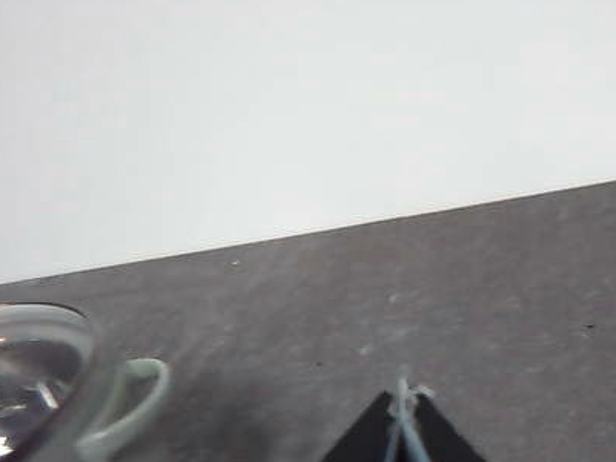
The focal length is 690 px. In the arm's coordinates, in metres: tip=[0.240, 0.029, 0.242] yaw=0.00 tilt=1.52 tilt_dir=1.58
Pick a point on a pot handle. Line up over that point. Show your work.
Pot handle: at (105, 436)
Where the gripper would land: below the picture
Error right in the picture ≈ -0.175 m
Error up in the picture ≈ 0.172 m
Picture right, in the arm's axes = (cos(yaw), sin(yaw)) = (cos(0.00), sin(0.00)) = (1.000, 0.000)
Picture up, in the arm's axes = (-sin(yaw), cos(yaw)) = (0.000, 1.000)
Move = error right · picture right + error up · picture up = -0.175 · (1.000, 0.000) + 0.172 · (0.000, 1.000) = (-0.175, 0.172) m
Target = tip + move = (0.240, 0.029) + (-0.175, 0.172) = (0.065, 0.201) m
Length of the move = √((-0.175)² + 0.172²) = 0.245 m
Lined up to begin with (within 0.02 m)? 0.245 ≥ 0.02, so no
